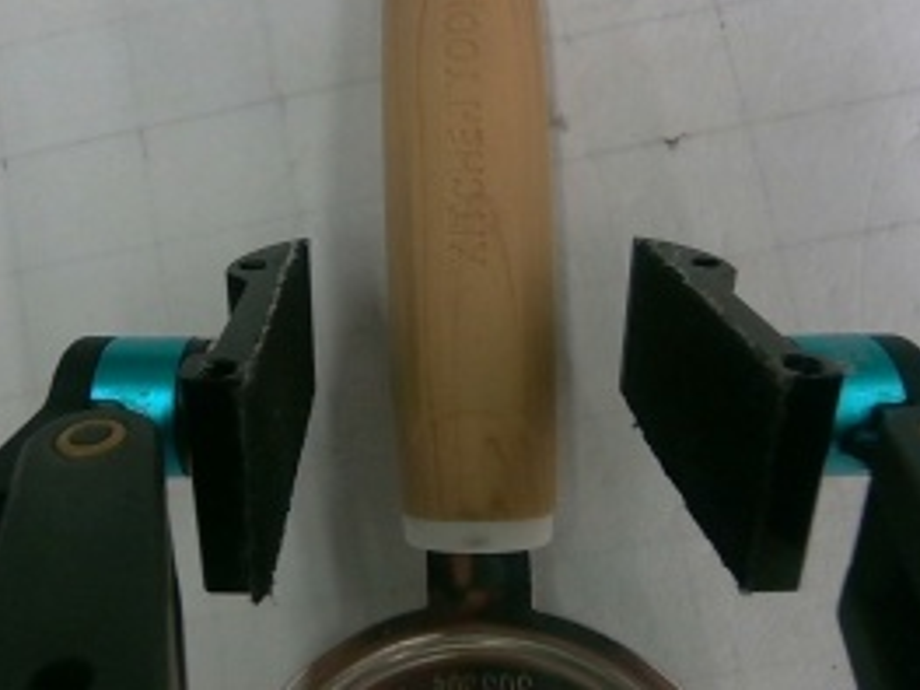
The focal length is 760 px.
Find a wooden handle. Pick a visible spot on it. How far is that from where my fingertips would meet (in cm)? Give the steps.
Where the fingertips would meet: at (451, 313), depth ~ 11.2 cm
Wooden handle: at (460, 40), depth ~ 10.3 cm
Forward = object depth - fingertip depth = 10.3 - 11.2 = -0.9 cm
Right of the fingertips ~ 0.0 cm
Down from the fingertips ~ -3.7 cm
Distance = sqrt(forward**2 + right**2 + down**2) = sqrt((-0.9)**2 + 0.0**2 + (-3.7)**2) = 3.8 cm
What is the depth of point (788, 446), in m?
0.065
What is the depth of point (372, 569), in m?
0.115
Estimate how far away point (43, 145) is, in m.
0.127
